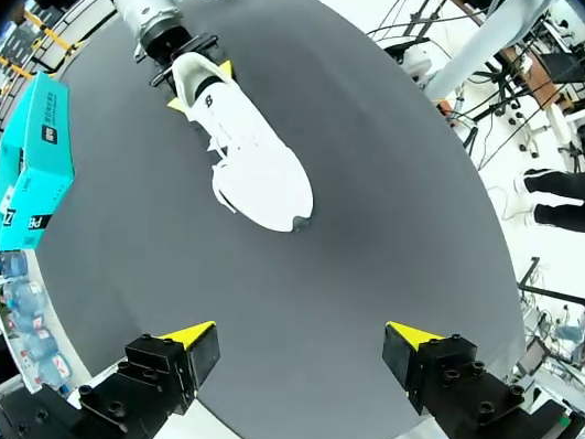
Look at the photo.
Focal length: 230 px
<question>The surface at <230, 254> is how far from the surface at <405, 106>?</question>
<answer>15.0 in</answer>
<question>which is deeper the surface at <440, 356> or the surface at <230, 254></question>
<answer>The surface at <230, 254></answer>
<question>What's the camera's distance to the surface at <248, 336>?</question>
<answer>12.6 in</answer>
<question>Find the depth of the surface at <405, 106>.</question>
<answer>13.4 in</answer>
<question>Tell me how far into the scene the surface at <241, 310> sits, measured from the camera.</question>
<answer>12.7 in</answer>
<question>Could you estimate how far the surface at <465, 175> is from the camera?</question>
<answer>13.1 in</answer>
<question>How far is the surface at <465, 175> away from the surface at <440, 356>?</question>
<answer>15.8 in</answer>
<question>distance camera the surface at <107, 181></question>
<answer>13.4 in</answer>
